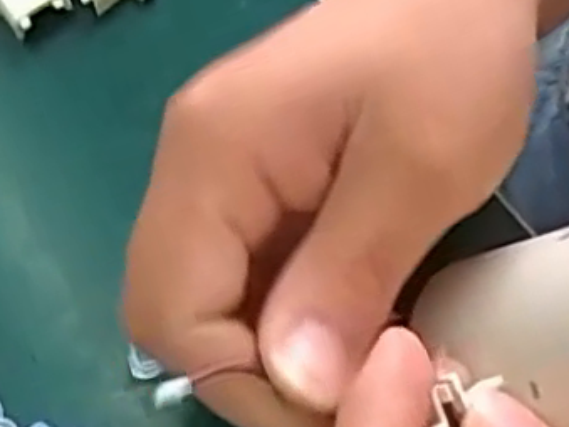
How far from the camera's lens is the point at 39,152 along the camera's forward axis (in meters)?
0.285

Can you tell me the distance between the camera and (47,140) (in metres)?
0.287

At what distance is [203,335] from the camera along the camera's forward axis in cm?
18.2

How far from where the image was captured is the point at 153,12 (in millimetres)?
301

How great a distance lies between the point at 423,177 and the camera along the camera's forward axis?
0.187m

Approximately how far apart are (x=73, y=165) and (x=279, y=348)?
13.0cm

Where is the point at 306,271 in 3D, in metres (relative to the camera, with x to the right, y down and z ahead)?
(0.004, 0.011, 0.186)

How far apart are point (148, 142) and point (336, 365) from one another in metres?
0.129

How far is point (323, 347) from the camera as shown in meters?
0.177

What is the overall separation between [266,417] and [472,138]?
0.065 meters

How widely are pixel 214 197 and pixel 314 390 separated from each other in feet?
0.129

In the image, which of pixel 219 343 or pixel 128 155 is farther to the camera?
pixel 128 155

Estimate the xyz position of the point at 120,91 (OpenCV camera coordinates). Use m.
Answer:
(-0.048, -0.035, 0.292)

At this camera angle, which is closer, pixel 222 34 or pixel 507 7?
pixel 507 7

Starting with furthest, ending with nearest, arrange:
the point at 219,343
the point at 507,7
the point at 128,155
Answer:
1. the point at 128,155
2. the point at 507,7
3. the point at 219,343

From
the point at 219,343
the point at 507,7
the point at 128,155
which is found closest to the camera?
the point at 219,343

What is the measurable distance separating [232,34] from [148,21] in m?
0.026

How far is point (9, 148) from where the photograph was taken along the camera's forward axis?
286 mm

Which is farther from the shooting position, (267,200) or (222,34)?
(222,34)

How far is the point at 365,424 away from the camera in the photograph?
0.167 meters

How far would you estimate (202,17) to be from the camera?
11.79 inches

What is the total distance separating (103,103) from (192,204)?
0.118m

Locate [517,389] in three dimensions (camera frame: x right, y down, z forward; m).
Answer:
(0.043, 0.032, 0.188)
